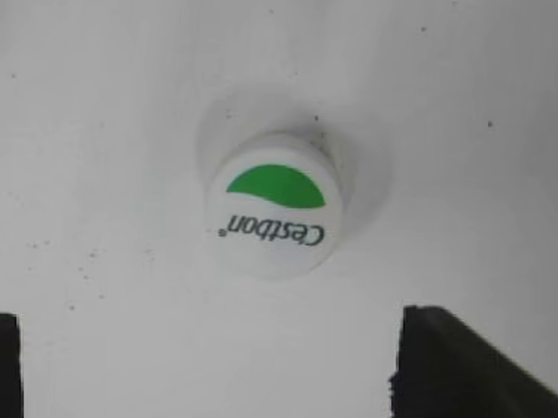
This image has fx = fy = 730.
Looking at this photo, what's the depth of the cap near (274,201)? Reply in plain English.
About 15.8 cm.

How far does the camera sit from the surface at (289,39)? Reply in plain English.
Estimated at 15.8 cm.

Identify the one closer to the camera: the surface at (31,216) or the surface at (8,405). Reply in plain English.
The closer one is the surface at (8,405).

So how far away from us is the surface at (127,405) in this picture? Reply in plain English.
That's 18.7 cm.

